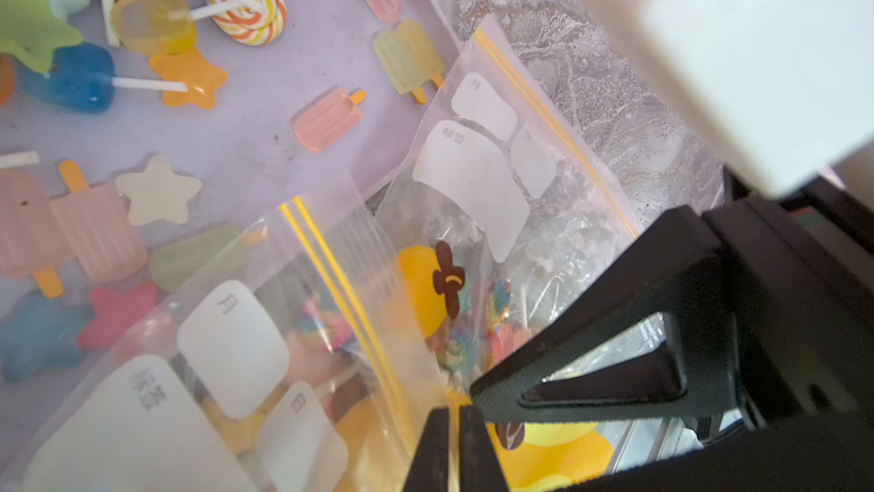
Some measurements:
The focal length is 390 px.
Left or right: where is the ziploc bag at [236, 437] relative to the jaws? Left.
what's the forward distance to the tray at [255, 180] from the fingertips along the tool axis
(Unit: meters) 0.070m.
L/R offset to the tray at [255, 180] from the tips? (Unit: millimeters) Left: 75mm.
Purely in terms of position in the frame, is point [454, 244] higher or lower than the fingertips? Higher.
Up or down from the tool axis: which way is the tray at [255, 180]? Up.
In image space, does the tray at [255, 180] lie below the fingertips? No.
